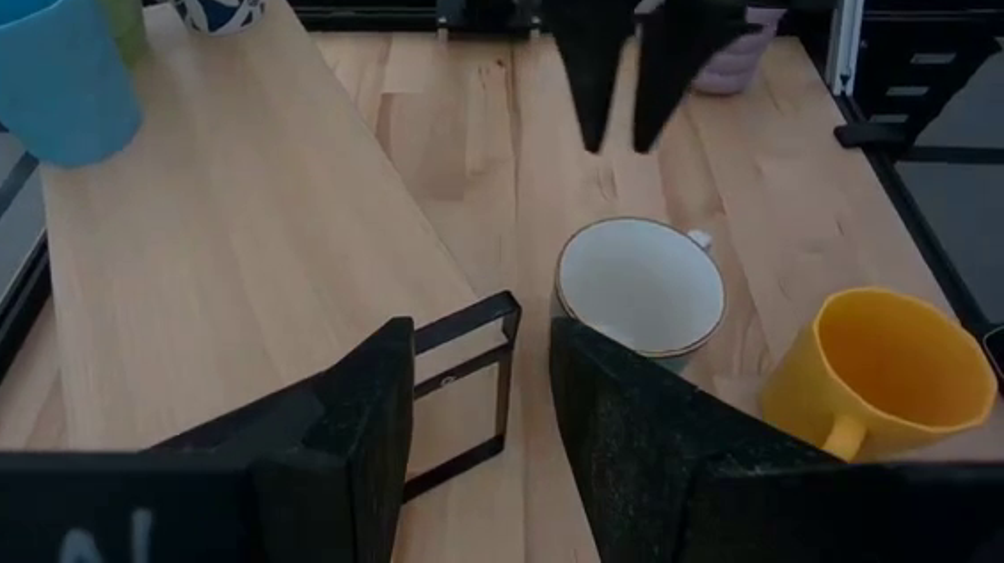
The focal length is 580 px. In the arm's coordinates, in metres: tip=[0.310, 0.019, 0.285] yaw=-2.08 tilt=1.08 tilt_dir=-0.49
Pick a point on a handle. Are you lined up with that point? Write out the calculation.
Handle: pixel (848, 432)
Going straight down, the gripper lands: below the image
Error right in the image: about 0.197 m
Error up in the image: about 0.070 m
Image right, in the arm's axes = (cos(yaw), sin(yaw)) = (cos(-2.08), sin(-2.08)) = (-0.487, -0.873)
Image up, in the arm's axes = (-sin(yaw), cos(yaw)) = (0.873, -0.487)
Move = error right * image right + error up * image up = 0.197 * (-0.487, -0.873) + 0.070 * (0.873, -0.487) = (-0.035, -0.206) m
Goal = tip + move = (0.310, 0.019) + (-0.035, -0.206) = (0.275, -0.187) m
Distance to move = sqrt((-0.035)^2 + (-0.206)^2) = 0.209 m
Lined up (within 0.02 m)? 0.209 >= 0.02, so no
